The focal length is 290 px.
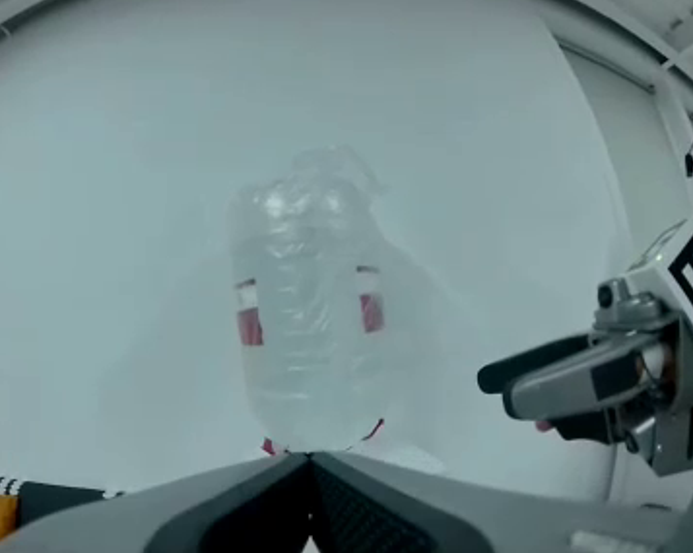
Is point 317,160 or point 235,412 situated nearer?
point 317,160

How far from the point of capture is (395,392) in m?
0.76

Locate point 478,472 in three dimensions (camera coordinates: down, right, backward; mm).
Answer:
(587, 424, -768)

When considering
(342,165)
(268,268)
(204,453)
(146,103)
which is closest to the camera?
(268,268)

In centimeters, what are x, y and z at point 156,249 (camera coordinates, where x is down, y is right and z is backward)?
(-8.4, -52.6, -71.1)

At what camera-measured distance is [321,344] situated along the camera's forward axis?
1.327 feet

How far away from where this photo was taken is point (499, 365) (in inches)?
9.31

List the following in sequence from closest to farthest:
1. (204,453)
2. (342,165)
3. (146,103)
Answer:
1. (342,165)
2. (204,453)
3. (146,103)

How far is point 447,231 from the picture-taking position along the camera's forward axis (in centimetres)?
86.1

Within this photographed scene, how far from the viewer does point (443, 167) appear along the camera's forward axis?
2.937 feet

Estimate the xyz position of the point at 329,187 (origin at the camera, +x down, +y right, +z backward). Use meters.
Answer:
(-0.139, -0.025, -0.448)

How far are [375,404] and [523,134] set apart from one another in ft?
3.58

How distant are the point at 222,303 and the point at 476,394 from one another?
0.77m

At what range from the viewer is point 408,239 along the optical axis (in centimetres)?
83.4

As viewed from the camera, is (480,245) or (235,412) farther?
(480,245)

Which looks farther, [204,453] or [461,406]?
[461,406]

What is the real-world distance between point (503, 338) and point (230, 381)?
0.80 m

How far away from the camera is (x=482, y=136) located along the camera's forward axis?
946 millimetres

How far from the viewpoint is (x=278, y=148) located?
2.677ft

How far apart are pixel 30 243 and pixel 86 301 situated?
337 mm

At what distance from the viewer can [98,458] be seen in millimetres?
575

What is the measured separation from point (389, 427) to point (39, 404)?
1081mm

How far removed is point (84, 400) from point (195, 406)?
36.3cm
